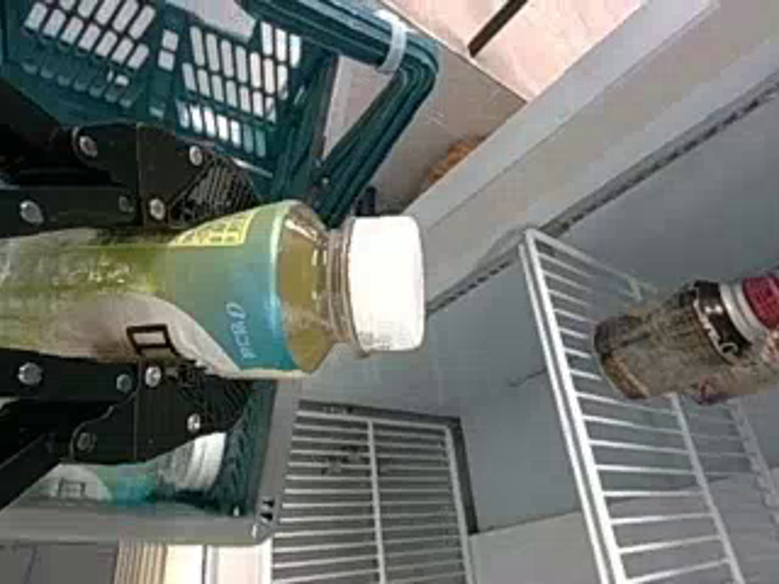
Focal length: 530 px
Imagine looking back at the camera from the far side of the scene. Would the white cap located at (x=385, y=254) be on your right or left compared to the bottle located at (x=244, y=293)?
left
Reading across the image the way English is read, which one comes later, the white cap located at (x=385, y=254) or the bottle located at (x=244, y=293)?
the white cap
